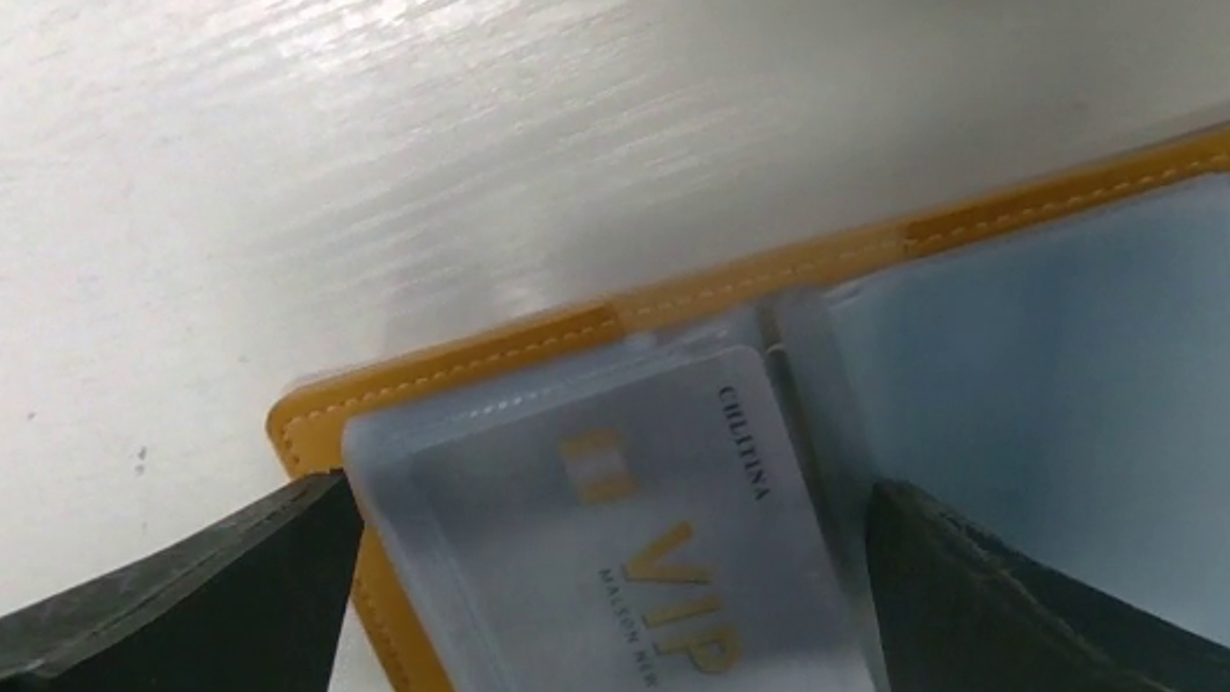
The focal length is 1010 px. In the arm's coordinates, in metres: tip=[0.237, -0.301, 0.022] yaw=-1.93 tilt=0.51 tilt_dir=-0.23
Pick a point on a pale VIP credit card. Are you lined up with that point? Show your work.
Pale VIP credit card: pixel (592, 512)
Where the gripper would land: (613, 495)
Offset right in the image ≈ -0.003 m
Offset up in the image ≈ -0.002 m
Image right, in the arm's axes = (cos(yaw), sin(yaw)) = (cos(-1.93), sin(-1.93)) = (-0.352, -0.936)
Image up, in the arm's axes = (-sin(yaw), cos(yaw)) = (0.936, -0.352)
Move = offset right × image right + offset up × image up = -0.003 × (-0.352, -0.936) + (-0.002) × (0.936, -0.352) = (-0.001, 0.004) m
New position = tip + move = (0.237, -0.301) + (-0.001, 0.004) = (0.236, -0.297) m
Distance to move = √((-0.001)² + 0.004²) = 0.004 m
Lined up (within 0.02 m)? 0.004 < 0.02, so yes
